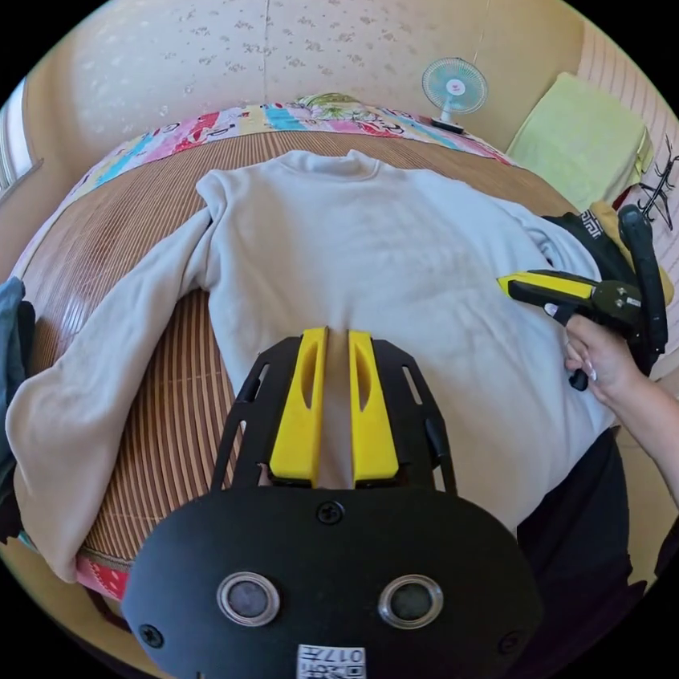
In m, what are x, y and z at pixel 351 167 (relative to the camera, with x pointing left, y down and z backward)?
(-0.029, -0.409, -0.445)

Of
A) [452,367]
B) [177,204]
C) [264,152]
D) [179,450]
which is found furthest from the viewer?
[264,152]

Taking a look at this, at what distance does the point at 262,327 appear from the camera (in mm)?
212

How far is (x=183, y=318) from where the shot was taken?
22.8 cm

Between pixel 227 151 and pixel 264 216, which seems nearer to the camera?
pixel 264 216

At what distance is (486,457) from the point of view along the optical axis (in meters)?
0.182

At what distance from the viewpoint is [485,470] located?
0.577 ft

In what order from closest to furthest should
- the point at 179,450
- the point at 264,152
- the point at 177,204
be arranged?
the point at 179,450 → the point at 177,204 → the point at 264,152

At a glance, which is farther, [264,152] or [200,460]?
[264,152]

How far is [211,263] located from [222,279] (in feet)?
0.110

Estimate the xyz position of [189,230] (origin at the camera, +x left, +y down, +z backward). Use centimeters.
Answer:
(20.8, -14.9, -24.9)

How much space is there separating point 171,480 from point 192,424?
57mm

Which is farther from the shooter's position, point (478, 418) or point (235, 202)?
point (235, 202)

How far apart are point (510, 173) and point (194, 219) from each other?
137.3 centimetres

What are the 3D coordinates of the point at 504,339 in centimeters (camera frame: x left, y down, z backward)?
(-22.1, 0.0, -25.5)

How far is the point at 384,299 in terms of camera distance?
10.28 inches

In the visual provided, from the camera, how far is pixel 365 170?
1.519 feet

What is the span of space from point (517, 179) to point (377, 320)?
1238 millimetres

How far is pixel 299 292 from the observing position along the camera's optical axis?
251 mm

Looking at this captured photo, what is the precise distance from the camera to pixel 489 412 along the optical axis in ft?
0.682

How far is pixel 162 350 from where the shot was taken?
0.206 meters

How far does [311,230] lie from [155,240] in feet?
0.928

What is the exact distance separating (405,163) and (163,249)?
0.704 metres
